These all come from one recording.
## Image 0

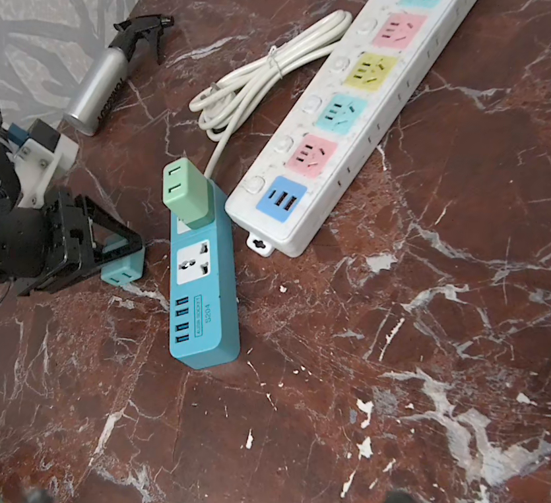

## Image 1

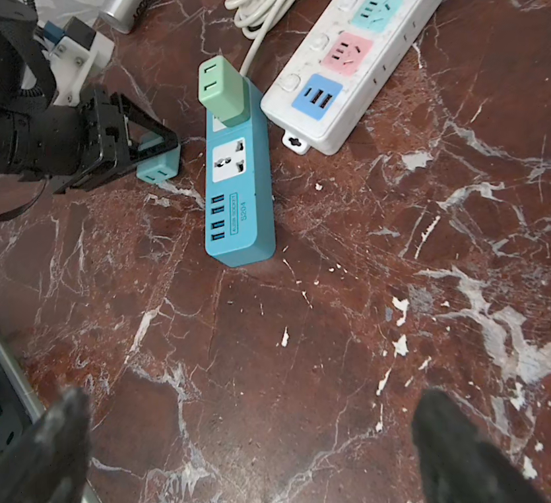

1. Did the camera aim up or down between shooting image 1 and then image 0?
up
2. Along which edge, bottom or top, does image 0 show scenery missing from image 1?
top
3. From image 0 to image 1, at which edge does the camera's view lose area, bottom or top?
top
